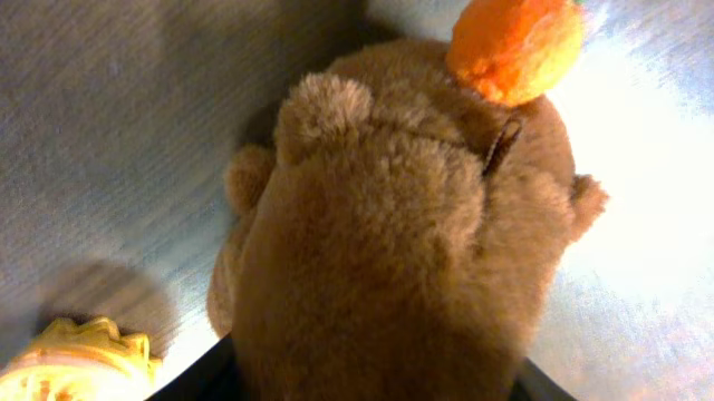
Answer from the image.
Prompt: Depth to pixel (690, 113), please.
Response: 4.9 inches

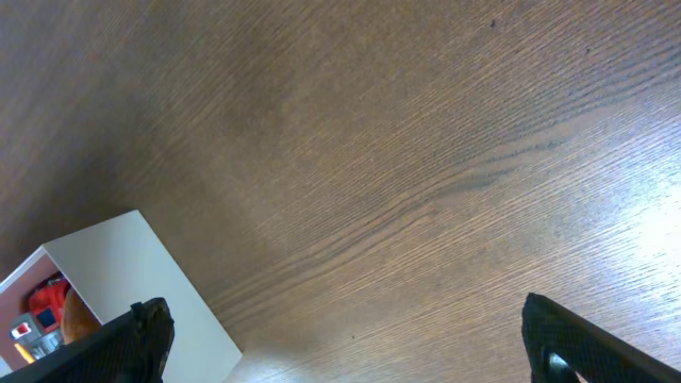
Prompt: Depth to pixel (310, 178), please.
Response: 11.5 inches

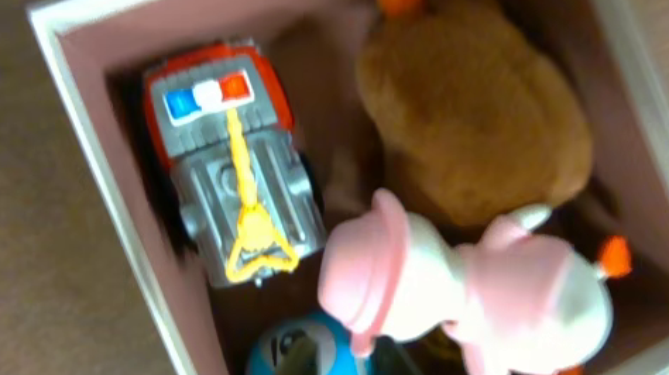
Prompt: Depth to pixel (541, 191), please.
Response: 6.7 inches

